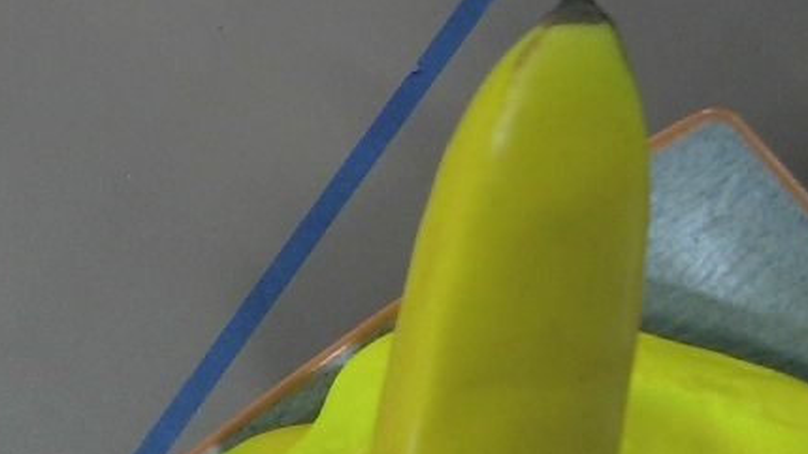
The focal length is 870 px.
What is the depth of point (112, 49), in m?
0.371
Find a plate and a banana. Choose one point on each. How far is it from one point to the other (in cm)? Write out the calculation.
Plate: pixel (759, 279), depth ≈ 25.1 cm
Banana: pixel (496, 445), depth ≈ 12.0 cm
Gap across the image ≈ 9.0 cm
Depth gap = 25.1 - 12.0 = 13.1 cm
Distance = √(gap across the image² + depth gap²) = √(9.0² + 13.1²) = 15.9 cm
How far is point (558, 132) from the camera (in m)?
0.128
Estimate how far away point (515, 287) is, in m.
0.124
